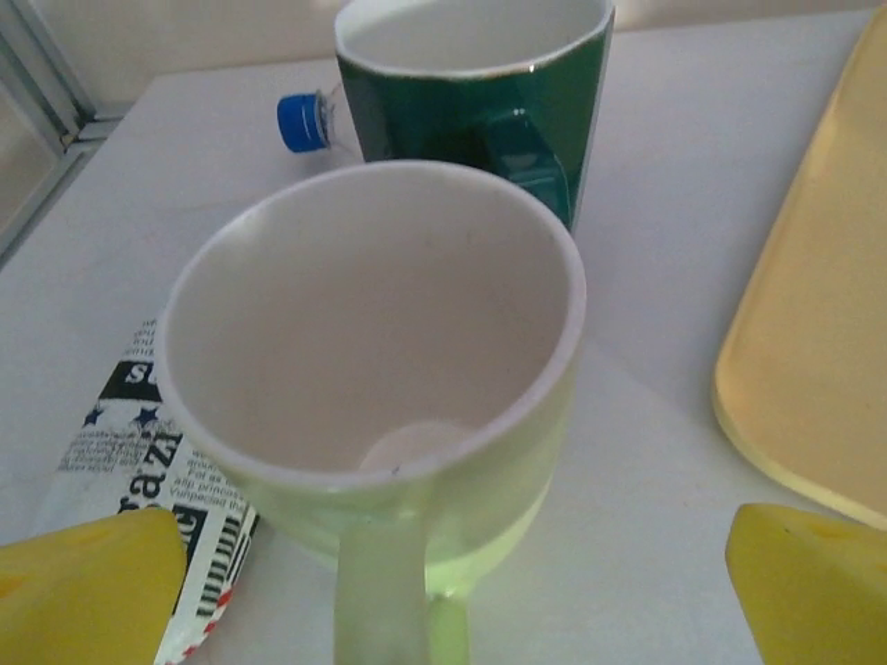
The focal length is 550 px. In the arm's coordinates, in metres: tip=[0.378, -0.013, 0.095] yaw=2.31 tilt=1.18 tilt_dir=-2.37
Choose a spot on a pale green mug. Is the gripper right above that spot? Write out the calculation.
Pale green mug: at (374, 374)
Going straight down, the gripper lands at: (453, 534)
Offset right in the image: about -0.026 m
Offset up in the image: about 0.065 m
Image right, in the arm's axes = (cos(yaw), sin(yaw)) = (cos(2.31), sin(2.31)) = (-0.674, 0.739)
Image up, in the arm's axes = (-sin(yaw), cos(yaw)) = (-0.739, -0.674)
Move = offset right * image right + offset up * image up = -0.026 * (-0.674, 0.739) + 0.065 * (-0.739, -0.674) = (-0.031, -0.063) m
Goal = tip + move = (0.378, -0.013) + (-0.031, -0.063) = (0.347, -0.076) m
Length of the move = sqrt((-0.031)^2 + (-0.063)^2) = 0.070 m
Lined up (within 0.02 m)? 0.070 >= 0.02, so no
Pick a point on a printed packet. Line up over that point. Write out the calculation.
Printed packet: at (139, 430)
Going straight down, the gripper lands at: (453, 534)
Offset right in the image: about -0.100 m
Offset up in the image: about 0.052 m
Image right, in the arm's axes = (cos(yaw), sin(yaw)) = (cos(2.31), sin(2.31)) = (-0.674, 0.739)
Image up, in the arm's axes = (-sin(yaw), cos(yaw)) = (-0.739, -0.674)
Move = offset right * image right + offset up * image up = -0.100 * (-0.674, 0.739) + 0.052 * (-0.739, -0.674) = (0.029, -0.109) m
Goal = tip + move = (0.378, -0.013) + (0.029, -0.109) = (0.407, -0.122) m
Length of the move = sqrt(0.029^2 + (-0.109)^2) = 0.113 m
Lined up before the move (within 0.02 m)? 0.113 >= 0.02, so no
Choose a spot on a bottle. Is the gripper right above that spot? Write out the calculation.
Bottle: at (298, 119)
Going straight down, the gripper lands at: (453, 534)
Offset right in the image: about -0.084 m
Offset up in the image: about 0.240 m
Image right, in the arm's axes = (cos(yaw), sin(yaw)) = (cos(2.31), sin(2.31)) = (-0.674, 0.739)
Image up, in the arm's axes = (-sin(yaw), cos(yaw)) = (-0.739, -0.674)
Move = offset right * image right + offset up * image up = -0.084 * (-0.674, 0.739) + 0.240 * (-0.739, -0.674) = (-0.121, -0.224) m
Goal = tip + move = (0.378, -0.013) + (-0.121, -0.224) = (0.257, -0.237) m
Length of the move = sqrt((-0.121)^2 + (-0.224)^2) = 0.255 m
Lined up (within 0.02 m)? 0.255 >= 0.02, so no
